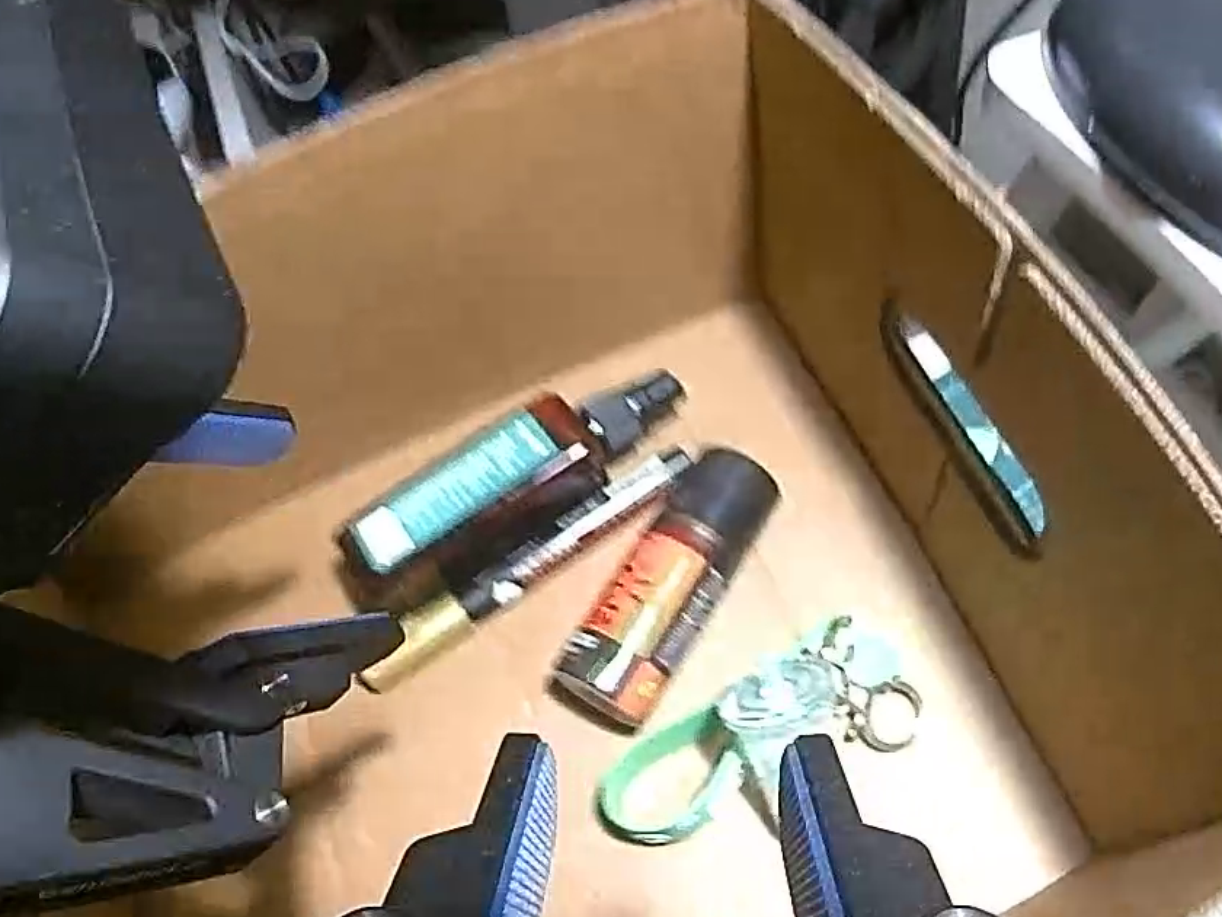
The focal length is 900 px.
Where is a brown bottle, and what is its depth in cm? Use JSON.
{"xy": [534, 463], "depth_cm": 30.5}
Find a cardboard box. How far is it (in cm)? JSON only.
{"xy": [680, 181], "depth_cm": 29.8}
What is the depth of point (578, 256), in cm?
31.1
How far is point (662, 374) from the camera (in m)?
0.33
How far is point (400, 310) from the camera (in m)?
0.30
